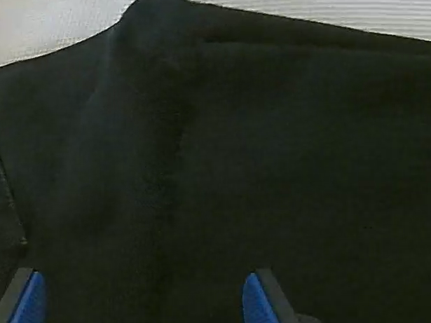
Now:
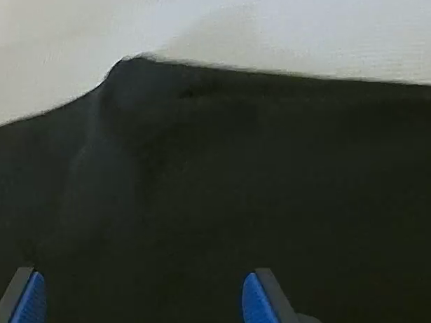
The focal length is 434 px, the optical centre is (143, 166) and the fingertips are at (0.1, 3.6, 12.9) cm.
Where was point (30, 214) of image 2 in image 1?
[31, 172]
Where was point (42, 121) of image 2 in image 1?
[45, 64]
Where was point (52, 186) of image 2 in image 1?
[58, 140]
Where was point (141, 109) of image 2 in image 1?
[165, 53]
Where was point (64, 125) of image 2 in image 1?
[72, 68]
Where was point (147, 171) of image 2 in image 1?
[170, 125]
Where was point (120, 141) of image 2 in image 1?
[138, 88]
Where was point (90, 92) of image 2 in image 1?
[104, 32]
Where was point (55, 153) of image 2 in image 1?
[60, 101]
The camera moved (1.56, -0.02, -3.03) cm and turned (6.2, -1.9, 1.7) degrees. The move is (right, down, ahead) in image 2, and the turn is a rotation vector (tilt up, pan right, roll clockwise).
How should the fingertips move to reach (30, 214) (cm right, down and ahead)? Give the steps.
Same point in image 1: (31, 172)
Lens distortion: too large to triangulate
Depth by eye ≈ 23.8 cm
Right of the camera ≈ -6.4 cm
Down from the camera ≈ 2.7 cm
Offset = (right, down, depth) − fingertips = (-6.4, 2.7, 23.8) − (0.1, 3.6, 12.9) = (-6.5, -0.9, 10.9) cm
Would the fingertips close on that exact spot? no
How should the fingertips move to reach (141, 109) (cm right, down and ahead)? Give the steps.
Same point in image 1: (165, 53)
Lens distortion: small
Without the rotation = (165, 53) rotated by (-6.2, 1.9, -1.7) degrees = (176, 101)
Shift in x = 176 − 141 = 35 px
Pixels from centre = 176 − 143 = 33 px
Depth = (focal length × move right − pixels from centre × move ahead) / shift = (434 × 1.56 − 33 × (-3.03)) / 35 = (677.04 − (-99.99)) / 35 = 777.03 / 35 = 22.2 cm
Right of the camera = (x − centre x) × depth / focal length = (141 − 143) × 22.2 / 434 = -0.1 cm
Down from the camera = (y − centre y) × depth / focal length = (109 − 166) × 22.2 / 434 = -2.9 cm
Offset = (right, down, depth) − fingertips = (-0.1, -2.9, 22.2) − (0.1, 3.6, 12.9) = (-0.2, -6.5, 9.3) cm
Would the fingertips close on that exact spot? no
